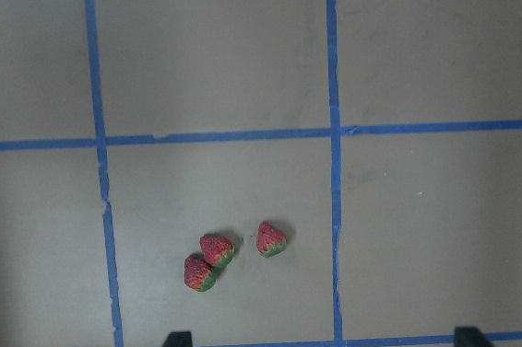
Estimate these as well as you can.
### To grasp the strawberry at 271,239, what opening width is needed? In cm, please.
Roughly 3.1 cm.

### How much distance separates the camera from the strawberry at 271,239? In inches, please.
I'd say 17.1 in.

